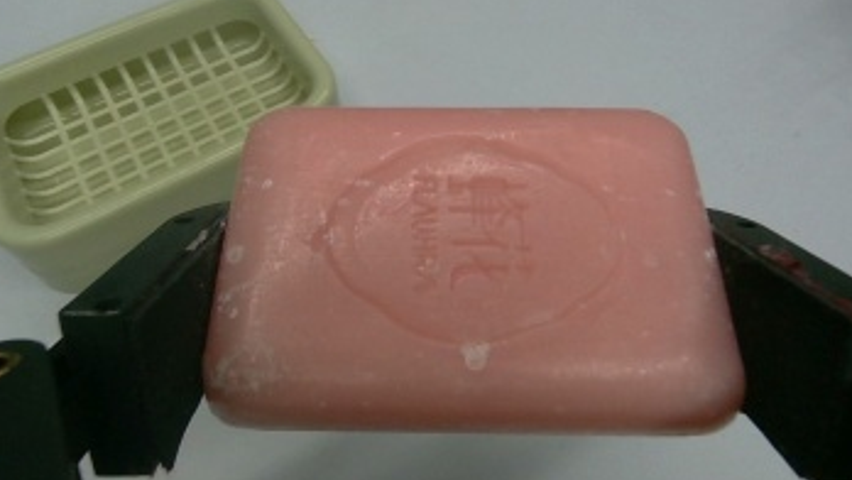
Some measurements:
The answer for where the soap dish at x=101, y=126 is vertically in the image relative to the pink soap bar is up.
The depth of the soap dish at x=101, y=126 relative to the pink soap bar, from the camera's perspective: farther.
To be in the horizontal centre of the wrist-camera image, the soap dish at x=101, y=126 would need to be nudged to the right.
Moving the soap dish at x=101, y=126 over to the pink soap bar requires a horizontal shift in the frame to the right.
